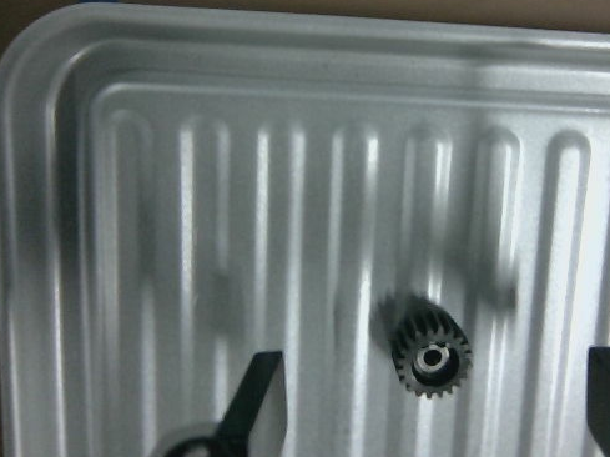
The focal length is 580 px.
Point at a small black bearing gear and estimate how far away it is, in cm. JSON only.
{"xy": [430, 351], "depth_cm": 16.0}
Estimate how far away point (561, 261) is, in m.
0.167
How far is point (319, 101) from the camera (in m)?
0.156
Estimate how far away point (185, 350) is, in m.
0.162
